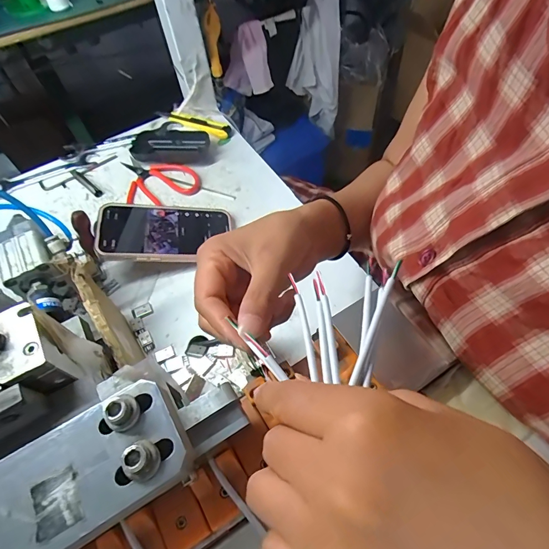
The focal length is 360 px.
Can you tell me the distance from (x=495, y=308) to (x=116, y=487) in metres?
0.193

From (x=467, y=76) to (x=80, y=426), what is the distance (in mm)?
271

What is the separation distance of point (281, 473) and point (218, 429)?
6.0cm

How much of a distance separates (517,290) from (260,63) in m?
0.845

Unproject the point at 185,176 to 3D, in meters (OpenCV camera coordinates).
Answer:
(-0.127, -0.140, 0.516)

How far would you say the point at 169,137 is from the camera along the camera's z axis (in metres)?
0.535

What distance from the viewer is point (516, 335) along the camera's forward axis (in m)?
0.186

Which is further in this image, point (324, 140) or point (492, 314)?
point (324, 140)

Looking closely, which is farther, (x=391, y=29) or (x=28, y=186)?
(x=391, y=29)

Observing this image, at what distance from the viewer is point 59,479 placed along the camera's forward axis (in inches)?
5.20

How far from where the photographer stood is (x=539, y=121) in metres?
0.176

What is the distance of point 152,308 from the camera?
15.86 inches

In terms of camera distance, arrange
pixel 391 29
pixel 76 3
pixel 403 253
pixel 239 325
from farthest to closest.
pixel 391 29, pixel 76 3, pixel 403 253, pixel 239 325

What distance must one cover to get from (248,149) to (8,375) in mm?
441

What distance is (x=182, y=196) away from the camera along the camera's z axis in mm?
491

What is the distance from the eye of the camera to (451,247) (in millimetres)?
198

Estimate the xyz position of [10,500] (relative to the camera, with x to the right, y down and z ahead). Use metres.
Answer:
(-0.095, 0.081, 0.130)

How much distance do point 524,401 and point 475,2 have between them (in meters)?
0.219

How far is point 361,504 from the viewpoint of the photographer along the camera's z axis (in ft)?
0.344

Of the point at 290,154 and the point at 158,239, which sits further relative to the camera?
the point at 290,154

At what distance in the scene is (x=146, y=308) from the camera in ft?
1.322

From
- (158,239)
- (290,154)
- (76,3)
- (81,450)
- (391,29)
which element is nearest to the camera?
(81,450)

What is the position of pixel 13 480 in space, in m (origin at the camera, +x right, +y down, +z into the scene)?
(-0.096, 0.076, 0.133)
